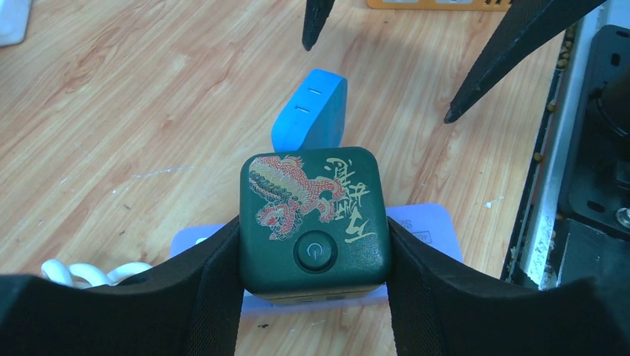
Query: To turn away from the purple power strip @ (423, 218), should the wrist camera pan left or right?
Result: left
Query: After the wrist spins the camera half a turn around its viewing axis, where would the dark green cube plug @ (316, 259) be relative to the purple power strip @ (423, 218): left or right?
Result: right
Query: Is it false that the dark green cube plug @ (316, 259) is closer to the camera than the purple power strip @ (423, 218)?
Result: no
